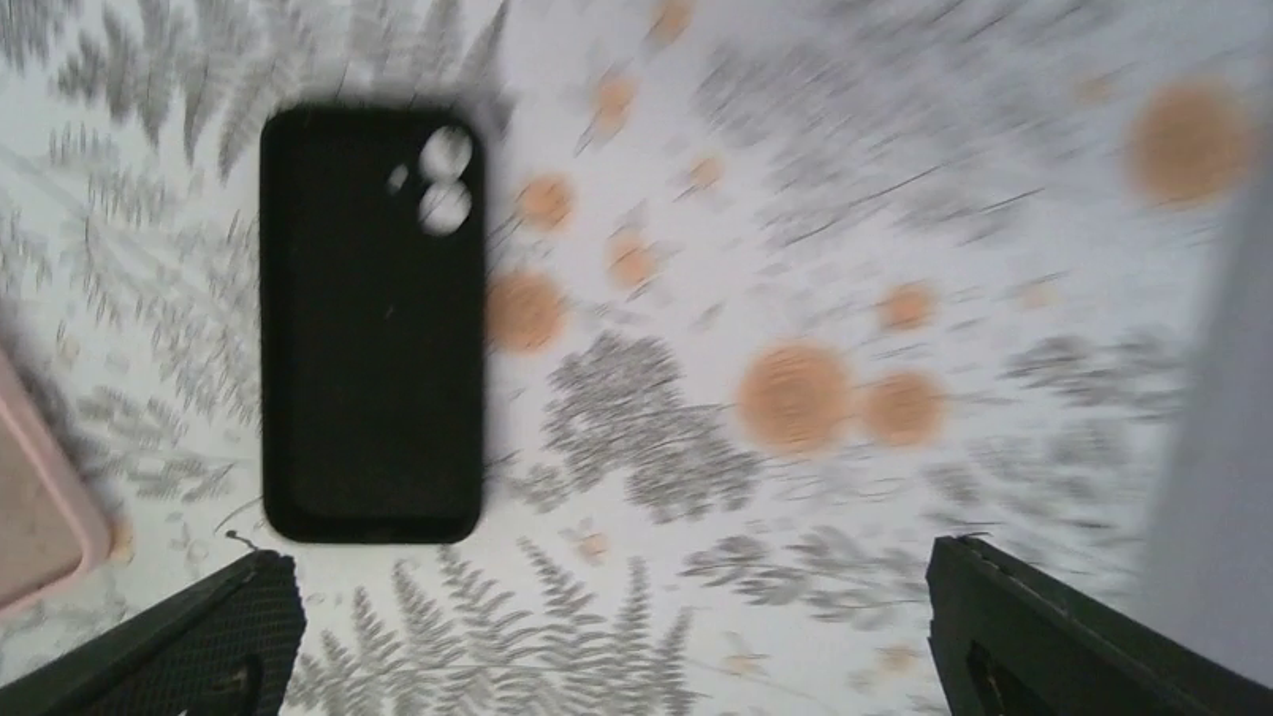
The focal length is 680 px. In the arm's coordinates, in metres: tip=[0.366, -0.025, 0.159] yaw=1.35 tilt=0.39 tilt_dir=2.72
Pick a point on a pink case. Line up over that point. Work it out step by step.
Pink case: at (21, 540)
Going straight down, the gripper lands at: (589, 410)
Error right in the image ≈ -0.204 m
Error up in the image ≈ -0.043 m
Image right, in the arm's axes = (cos(yaw), sin(yaw)) = (cos(1.35), sin(1.35)) = (0.219, 0.976)
Image up, in the arm's axes = (-sin(yaw), cos(yaw)) = (-0.976, 0.219)
Move = error right × image right + error up × image up = -0.204 × (0.219, 0.976) + (-0.043) × (-0.976, 0.219) = (-0.003, -0.209) m
Target = tip + move = (0.366, -0.025) + (-0.003, -0.209) = (0.363, -0.234) m
Length of the move = √((-0.003)² + (-0.209)²) = 0.209 m
Lined up already (within 0.02 m)? 0.209 ≥ 0.02, so no
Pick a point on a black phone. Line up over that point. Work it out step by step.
Black phone: at (376, 170)
Going straight down, the gripper lands at: (589, 410)
Error right in the image ≈ -0.074 m
Error up in the image ≈ 0.086 m
Image right, in the arm's axes = (cos(yaw), sin(yaw)) = (cos(1.35), sin(1.35)) = (0.219, 0.976)
Image up, in the arm's axes = (-sin(yaw), cos(yaw)) = (-0.976, 0.219)
Move = error right × image right + error up × image up = -0.074 × (0.219, 0.976) + 0.086 × (-0.976, 0.219) = (-0.100, -0.053) m
Target = tip + move = (0.366, -0.025) + (-0.100, -0.053) = (0.266, -0.078) m
Length of the move = √((-0.100)² + (-0.053)²) = 0.113 m
Lined up already (within 0.02 m)? 0.113 ≥ 0.02, so no
